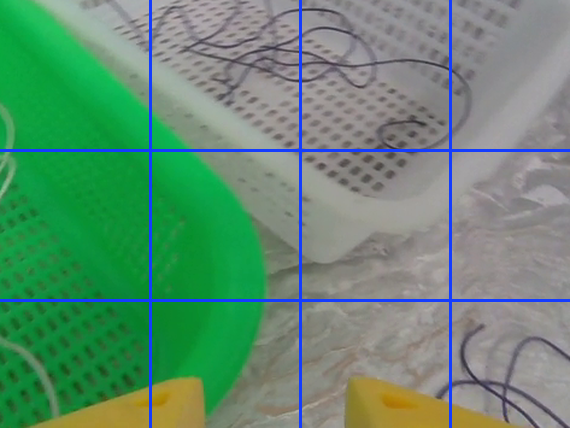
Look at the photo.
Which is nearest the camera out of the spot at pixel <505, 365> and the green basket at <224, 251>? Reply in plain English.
Of the green basket at <224, 251> and the spot at pixel <505, 365>, the one nearer the lens is the green basket at <224, 251>.
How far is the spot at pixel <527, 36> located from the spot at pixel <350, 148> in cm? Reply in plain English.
The spot at pixel <527, 36> and the spot at pixel <350, 148> are 13.9 cm apart.
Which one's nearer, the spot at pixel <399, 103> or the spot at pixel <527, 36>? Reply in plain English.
For the spot at pixel <399, 103> versus the spot at pixel <527, 36>, closer to the camera is the spot at pixel <527, 36>.
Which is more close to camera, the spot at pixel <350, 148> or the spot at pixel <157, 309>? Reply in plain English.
Weighing the spot at pixel <350, 148> against the spot at pixel <157, 309> for camera distance, the nearer is the spot at pixel <157, 309>.
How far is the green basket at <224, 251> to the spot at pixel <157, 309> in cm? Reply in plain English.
Measured point to point, the green basket at <224, 251> and the spot at pixel <157, 309> are 8.6 cm apart.
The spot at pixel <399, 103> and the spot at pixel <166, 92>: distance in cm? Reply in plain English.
The distance separating the spot at pixel <399, 103> and the spot at pixel <166, 92> is roughly 23.0 cm.
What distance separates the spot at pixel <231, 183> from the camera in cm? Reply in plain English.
In camera coordinates, the spot at pixel <231, 183> has a depth of 26.3 cm.
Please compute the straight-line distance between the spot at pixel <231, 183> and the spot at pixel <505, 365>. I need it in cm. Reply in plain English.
The distance from the spot at pixel <231, 183> to the spot at pixel <505, 365> is 18.3 cm.
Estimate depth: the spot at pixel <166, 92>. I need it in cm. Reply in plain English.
From where the picture was taken, the spot at pixel <166, 92> is about 20.0 cm away.
